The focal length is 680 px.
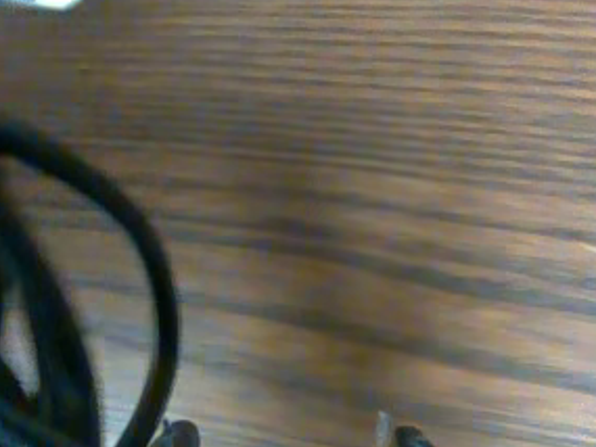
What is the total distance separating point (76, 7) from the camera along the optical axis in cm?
12.7

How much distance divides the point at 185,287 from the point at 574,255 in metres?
0.06

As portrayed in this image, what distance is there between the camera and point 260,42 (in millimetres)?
118

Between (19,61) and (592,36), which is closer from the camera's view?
(592,36)

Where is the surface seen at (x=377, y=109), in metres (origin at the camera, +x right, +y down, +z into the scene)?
(0.013, -0.019, 0.112)

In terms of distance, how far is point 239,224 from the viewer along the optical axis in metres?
0.12

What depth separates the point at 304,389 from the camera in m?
0.11

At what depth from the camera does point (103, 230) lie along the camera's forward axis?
4.89 inches

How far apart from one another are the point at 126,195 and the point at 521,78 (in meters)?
0.07

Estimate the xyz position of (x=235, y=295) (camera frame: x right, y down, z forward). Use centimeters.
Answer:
(-1.1, 1.2, 11.7)

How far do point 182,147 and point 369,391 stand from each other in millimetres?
53

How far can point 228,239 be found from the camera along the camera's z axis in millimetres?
118

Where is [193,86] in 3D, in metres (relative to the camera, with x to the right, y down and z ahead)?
(-0.019, -0.024, 0.121)

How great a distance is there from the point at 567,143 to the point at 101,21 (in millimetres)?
85

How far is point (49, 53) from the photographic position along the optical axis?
0.13 metres

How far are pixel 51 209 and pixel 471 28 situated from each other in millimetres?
82

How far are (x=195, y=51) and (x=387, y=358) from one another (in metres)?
0.06

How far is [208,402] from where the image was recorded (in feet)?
0.39

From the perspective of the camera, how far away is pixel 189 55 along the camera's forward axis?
12.1 cm

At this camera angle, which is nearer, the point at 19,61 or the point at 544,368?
the point at 544,368
